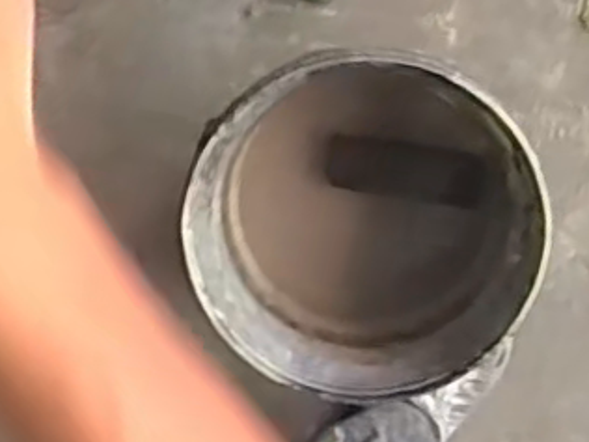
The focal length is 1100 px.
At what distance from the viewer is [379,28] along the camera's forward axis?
124.4 centimetres

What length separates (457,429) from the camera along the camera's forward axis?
1.269 meters

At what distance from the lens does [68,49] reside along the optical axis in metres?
1.167

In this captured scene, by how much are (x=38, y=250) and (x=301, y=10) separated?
1.000 metres

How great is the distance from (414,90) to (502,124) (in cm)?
23.7

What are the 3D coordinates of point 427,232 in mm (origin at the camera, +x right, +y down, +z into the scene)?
(146, 12, 1200)

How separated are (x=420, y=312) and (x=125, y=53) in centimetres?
44.2

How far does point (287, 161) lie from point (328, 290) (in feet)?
0.510

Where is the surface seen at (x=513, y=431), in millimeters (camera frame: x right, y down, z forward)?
(265, 254, 1314)

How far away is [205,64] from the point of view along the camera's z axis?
4.171 ft

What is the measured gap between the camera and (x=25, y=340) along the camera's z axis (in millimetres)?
285

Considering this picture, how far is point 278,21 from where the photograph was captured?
125.5 centimetres

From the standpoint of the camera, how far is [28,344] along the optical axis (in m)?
0.285

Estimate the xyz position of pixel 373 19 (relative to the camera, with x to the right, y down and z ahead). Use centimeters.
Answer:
(9.0, -22.8, 124.1)

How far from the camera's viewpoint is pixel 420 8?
122.7 cm

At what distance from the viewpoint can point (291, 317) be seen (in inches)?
44.59

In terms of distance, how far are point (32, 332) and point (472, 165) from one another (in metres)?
0.891
